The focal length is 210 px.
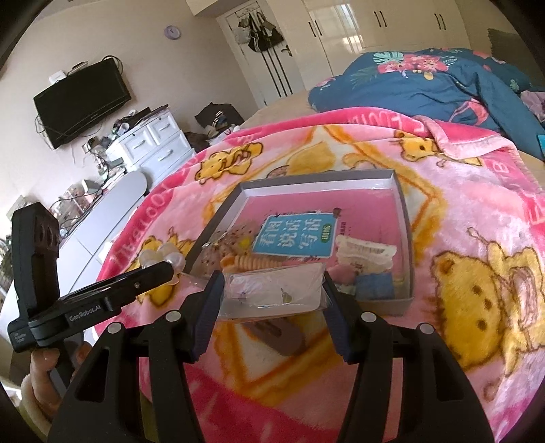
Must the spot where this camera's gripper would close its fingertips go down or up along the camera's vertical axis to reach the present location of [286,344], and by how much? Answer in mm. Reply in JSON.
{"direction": "down", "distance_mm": 80}

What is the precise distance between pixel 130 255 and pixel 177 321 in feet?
1.662

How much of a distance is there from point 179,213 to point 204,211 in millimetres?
86

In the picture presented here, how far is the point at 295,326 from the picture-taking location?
189mm

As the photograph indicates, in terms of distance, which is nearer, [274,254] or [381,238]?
[381,238]

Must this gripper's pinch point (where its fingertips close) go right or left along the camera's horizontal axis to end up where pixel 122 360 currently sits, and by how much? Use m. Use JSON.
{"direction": "left", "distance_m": 0.055}

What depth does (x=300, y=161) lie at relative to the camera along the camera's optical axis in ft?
1.600

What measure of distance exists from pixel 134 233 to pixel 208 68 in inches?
103.65

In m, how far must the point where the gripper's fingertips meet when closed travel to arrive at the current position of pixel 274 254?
0.171

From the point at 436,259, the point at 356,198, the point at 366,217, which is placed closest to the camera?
the point at 436,259

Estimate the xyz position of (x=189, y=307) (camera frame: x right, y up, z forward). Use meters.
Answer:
(-0.038, -0.039, 0.086)

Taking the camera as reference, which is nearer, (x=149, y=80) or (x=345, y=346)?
(x=345, y=346)

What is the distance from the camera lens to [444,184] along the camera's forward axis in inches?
10.30

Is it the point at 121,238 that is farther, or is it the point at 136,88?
the point at 136,88

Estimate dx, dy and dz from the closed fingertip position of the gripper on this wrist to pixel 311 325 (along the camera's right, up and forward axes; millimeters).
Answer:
(43, -73, 75)

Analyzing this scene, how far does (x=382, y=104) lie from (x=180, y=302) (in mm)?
630

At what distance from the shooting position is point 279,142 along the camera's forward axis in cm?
59.8

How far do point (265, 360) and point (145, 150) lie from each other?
1.502 metres

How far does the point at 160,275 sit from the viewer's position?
0.522 ft

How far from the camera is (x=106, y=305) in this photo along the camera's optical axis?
99 mm

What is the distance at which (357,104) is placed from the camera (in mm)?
486

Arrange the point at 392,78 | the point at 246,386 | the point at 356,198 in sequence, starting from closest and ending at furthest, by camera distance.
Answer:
the point at 246,386 < the point at 356,198 < the point at 392,78

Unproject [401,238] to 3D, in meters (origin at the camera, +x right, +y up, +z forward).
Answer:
(0.172, -0.019, 0.238)

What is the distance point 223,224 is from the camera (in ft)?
1.249

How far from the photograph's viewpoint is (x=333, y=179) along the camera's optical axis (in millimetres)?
350

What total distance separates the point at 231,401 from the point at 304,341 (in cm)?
10.6

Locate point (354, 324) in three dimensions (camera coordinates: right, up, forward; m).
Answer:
(0.034, -0.041, 0.075)
